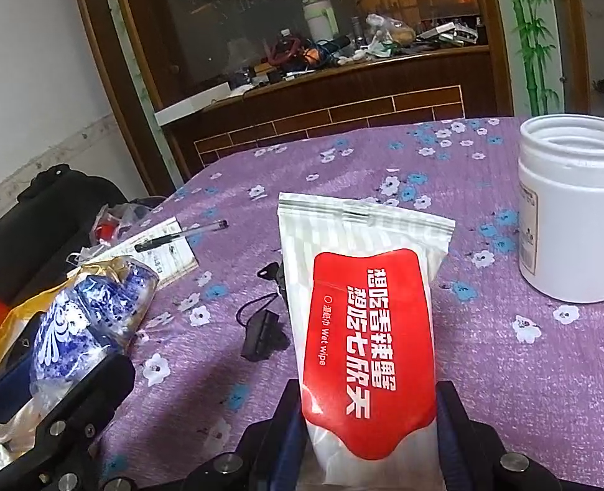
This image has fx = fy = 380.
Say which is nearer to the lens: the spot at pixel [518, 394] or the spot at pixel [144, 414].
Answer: The spot at pixel [518, 394].
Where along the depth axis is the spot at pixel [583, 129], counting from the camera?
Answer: Roughly 194 mm.
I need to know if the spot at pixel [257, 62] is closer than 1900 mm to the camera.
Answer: Yes.
